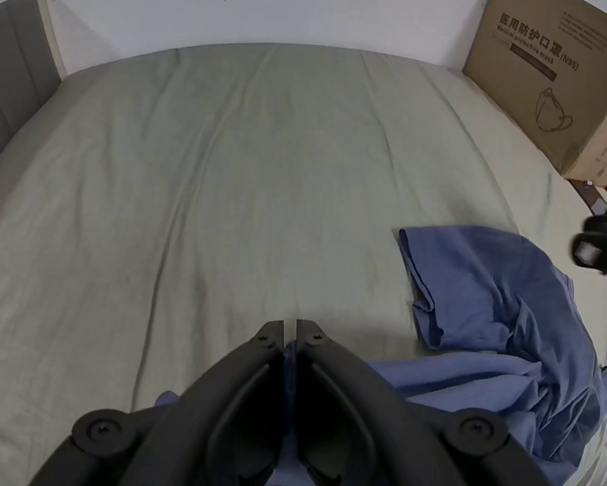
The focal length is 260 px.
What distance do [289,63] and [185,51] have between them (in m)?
0.332

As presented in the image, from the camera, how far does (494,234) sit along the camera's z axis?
30.9cm

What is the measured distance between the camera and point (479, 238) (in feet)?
0.997

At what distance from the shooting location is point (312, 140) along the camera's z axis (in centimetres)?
38.4

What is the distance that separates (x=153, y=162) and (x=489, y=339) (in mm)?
486

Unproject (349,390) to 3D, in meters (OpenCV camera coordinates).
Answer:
(0.013, 0.042, 0.067)

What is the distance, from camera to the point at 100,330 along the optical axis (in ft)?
0.665

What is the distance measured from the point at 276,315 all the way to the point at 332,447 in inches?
6.79

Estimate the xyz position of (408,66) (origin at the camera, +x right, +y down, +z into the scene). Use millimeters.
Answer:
(347, -553, 674)

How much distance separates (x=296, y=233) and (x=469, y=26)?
3.486 ft

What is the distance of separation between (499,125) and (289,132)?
24.05 inches

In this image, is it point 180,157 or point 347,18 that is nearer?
point 180,157

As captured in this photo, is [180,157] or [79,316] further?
[180,157]

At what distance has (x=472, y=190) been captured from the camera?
0.374 metres

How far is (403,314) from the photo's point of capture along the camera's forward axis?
0.255m

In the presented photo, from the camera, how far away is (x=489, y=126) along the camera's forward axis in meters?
0.524

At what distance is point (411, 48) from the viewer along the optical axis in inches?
28.26

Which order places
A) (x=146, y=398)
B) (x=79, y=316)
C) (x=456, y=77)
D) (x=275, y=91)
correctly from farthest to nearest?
(x=456, y=77) → (x=275, y=91) → (x=79, y=316) → (x=146, y=398)

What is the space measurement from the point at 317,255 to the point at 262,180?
0.124 meters

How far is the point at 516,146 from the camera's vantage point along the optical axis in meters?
0.504

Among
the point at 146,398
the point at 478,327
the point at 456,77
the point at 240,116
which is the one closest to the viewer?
the point at 146,398

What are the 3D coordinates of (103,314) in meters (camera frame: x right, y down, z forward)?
(-0.199, 0.078, 0.211)

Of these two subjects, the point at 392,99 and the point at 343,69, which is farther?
the point at 343,69
